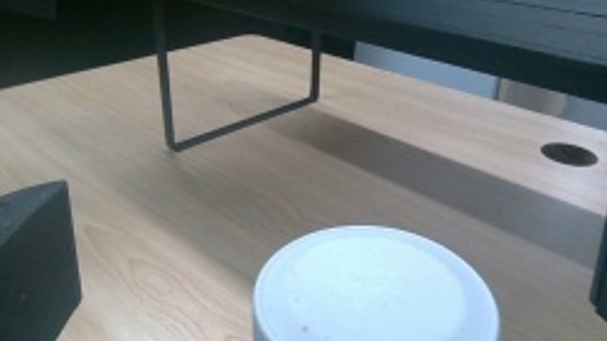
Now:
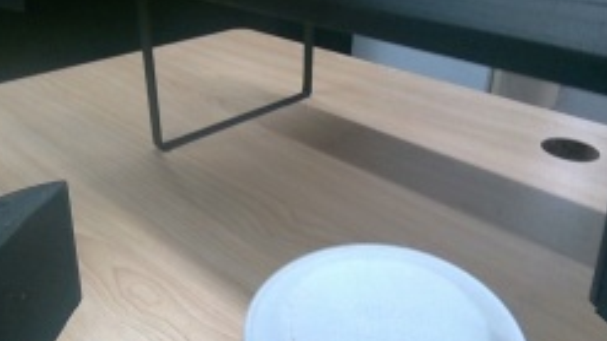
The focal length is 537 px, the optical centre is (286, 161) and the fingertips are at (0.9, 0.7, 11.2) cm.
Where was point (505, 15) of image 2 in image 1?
[498, 24]
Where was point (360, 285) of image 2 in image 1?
[353, 258]
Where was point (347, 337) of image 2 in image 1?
[342, 298]
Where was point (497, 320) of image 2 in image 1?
[473, 288]
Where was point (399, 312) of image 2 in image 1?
[387, 280]
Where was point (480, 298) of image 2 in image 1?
[460, 271]
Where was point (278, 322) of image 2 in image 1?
[283, 286]
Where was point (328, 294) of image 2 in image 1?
[326, 265]
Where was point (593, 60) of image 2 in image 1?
[576, 66]
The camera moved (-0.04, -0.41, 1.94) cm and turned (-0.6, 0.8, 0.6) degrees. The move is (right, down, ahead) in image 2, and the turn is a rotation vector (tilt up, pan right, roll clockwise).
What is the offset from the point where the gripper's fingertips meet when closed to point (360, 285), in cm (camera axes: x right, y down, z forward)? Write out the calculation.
In image 1: (353, 258)
Lens distortion: small
With the camera's turn undone = (353, 258) rotated by (0.6, -0.8, -0.6) degrees = (346, 251)
Shift in y = 251 - 285 = -34 px
Pixels from centre = 251 - 161 = 90 px
Depth = (focal length * move down - pixels from centre * move ahead) / shift = (537 * (-0.41) - 90 * 1.94) / (-34) = (-220.17 - 174.6) / (-34) = -394.77 / (-34) = 11.6 cm
Right of the camera = (x - centre x) * depth / focal length = (360 - 286) * 11.6 / 537 = 1.6 cm
Down from the camera = (y - centre y) * depth / focal length = (285 - 161) * 11.6 / 537 = 2.7 cm
From the fingertips = (right, down, depth) - fingertips = (1.6, 2.7, 11.6) - (0.9, 0.7, 11.2) = (0.7, 2.0, 0.4) cm
Between the fingers? no
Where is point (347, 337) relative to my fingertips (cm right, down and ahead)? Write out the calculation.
In image 1: (342, 298)
Lens distortion: small
With the camera's turn undone = (342, 298) rotated by (0.6, -0.8, -0.6) degrees = (336, 291)
Shift in y = 291 - 337 = -46 px
Pixels from centre = 291 - 161 = 130 px
Depth = (focal length * move down - pixels from centre * move ahead) / shift = (537 * (-0.41) - 130 * 1.94) / (-46) = (-220.17 - 252.2) / (-46) = -472.37 / (-46) = 10.3 cm
Right of the camera = (x - centre x) * depth / focal length = (347 - 286) * 10.3 / 537 = 1.2 cm
Down from the camera = (y - centre y) * depth / focal length = (337 - 161) * 10.3 / 537 = 3.4 cm
From the fingertips = (right, down, depth) - fingertips = (1.2, 3.4, 10.3) - (0.9, 0.7, 11.2) = (0.3, 2.7, -0.9) cm
Between the fingers? no
